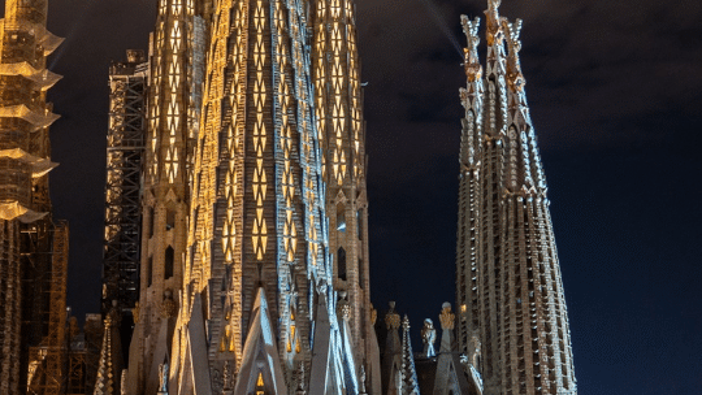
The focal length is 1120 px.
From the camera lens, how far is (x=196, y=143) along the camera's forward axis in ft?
176

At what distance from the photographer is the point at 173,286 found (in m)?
53.1

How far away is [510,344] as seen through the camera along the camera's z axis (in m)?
50.6

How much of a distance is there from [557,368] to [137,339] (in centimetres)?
1914

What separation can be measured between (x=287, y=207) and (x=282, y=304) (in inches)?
172

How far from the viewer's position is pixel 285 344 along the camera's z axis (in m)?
45.3

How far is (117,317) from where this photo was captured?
57702 mm

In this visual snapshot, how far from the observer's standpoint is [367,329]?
52.6m

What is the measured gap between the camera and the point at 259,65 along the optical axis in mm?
48722

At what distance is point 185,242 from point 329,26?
46.1 ft

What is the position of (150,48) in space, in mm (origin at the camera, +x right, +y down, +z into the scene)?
(-10868, -8061, 59817)

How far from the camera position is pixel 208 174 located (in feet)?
157

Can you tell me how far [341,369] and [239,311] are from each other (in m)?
4.94

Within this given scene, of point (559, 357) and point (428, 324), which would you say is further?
point (428, 324)

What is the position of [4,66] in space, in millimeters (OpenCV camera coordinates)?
(-18703, -7057, 59113)

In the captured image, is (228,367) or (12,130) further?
(12,130)

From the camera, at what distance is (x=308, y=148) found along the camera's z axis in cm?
4929

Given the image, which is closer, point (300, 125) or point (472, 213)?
point (300, 125)

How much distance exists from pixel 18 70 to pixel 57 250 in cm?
989

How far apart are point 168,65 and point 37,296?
1410 cm

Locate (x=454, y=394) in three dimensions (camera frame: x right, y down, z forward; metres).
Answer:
(4.81, 9.25, 53.40)
